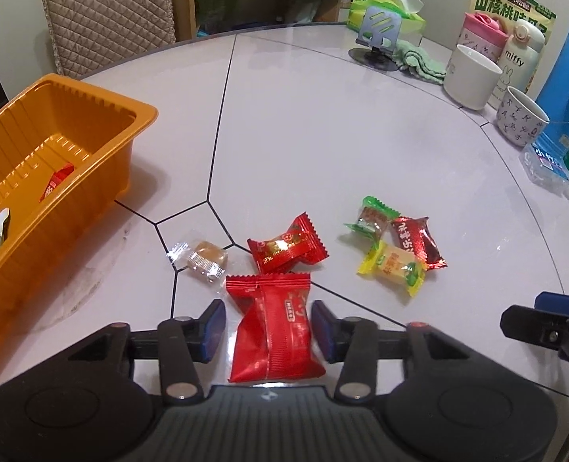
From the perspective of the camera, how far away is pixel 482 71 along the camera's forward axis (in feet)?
1.023

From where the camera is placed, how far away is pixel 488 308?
19.6cm

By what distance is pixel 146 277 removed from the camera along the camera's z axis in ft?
0.604

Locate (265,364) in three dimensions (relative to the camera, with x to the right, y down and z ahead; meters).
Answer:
(-0.009, 0.067, 0.138)

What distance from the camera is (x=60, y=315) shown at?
0.519ft

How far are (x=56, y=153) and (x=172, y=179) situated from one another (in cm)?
15.2

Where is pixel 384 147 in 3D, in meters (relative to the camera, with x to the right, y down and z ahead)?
(0.104, -0.086, 0.286)

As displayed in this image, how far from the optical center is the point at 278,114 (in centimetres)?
29.8

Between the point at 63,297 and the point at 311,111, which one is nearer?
the point at 63,297

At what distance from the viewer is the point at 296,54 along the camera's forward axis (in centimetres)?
39.9

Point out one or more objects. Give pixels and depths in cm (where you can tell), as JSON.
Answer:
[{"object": "orange ribbed plastic tray", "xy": [77, 98], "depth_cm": 20.4}, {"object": "smaller red crimped sweet", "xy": [286, 246], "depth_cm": 18.7}, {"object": "large red foil packet", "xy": [272, 328], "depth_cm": 14.5}, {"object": "clear-wrapped amber candy", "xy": [203, 256]}]

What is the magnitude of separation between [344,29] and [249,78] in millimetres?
347

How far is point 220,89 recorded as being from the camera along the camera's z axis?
0.320m

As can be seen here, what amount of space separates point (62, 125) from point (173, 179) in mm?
167

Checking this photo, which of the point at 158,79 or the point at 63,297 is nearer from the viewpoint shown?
the point at 63,297

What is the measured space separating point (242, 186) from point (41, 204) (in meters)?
0.153

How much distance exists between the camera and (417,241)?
0.205 metres

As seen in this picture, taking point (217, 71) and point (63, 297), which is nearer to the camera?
point (63, 297)
